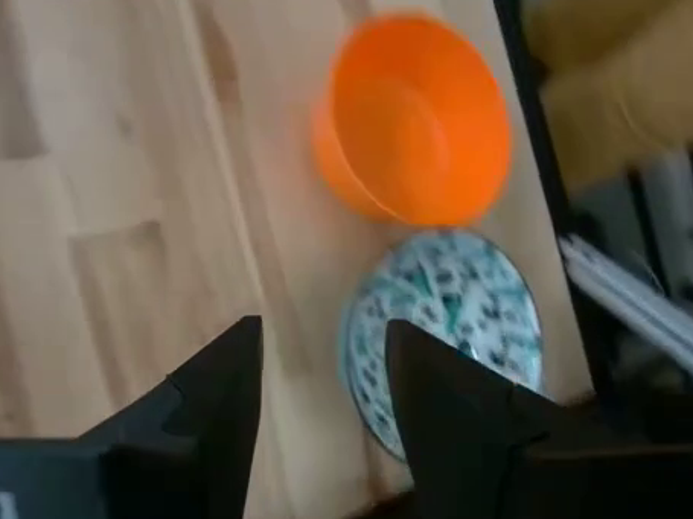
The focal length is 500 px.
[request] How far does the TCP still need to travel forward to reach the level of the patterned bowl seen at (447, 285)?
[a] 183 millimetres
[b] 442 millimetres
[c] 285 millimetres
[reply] [a] 183 millimetres
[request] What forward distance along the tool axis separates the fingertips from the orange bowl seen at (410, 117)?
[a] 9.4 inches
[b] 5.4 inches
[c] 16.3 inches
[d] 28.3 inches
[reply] [a] 9.4 inches
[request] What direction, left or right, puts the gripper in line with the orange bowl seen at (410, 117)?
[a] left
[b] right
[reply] [b] right
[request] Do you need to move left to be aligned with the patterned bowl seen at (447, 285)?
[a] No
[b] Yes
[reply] [a] No
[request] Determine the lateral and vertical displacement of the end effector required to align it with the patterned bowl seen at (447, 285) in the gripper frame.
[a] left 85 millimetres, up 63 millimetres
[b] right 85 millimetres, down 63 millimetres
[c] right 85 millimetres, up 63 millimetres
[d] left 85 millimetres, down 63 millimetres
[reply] [b] right 85 millimetres, down 63 millimetres
